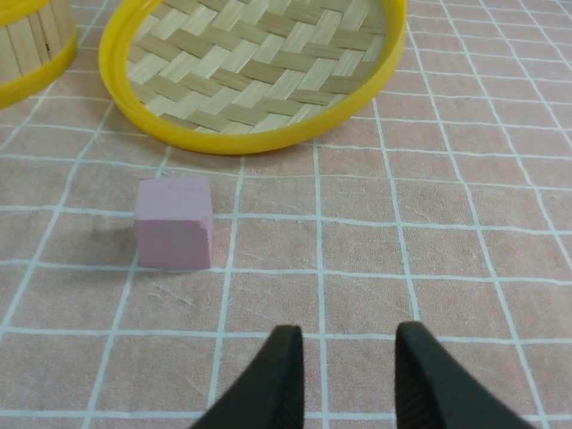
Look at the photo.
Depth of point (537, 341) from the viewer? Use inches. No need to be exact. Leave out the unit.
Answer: 10
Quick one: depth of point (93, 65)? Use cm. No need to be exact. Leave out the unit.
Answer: 44
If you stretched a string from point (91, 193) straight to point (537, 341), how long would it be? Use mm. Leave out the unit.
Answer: 255
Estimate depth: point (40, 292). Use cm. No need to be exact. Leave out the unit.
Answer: 27
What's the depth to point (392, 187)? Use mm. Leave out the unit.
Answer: 340
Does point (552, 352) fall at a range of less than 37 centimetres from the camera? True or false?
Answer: True
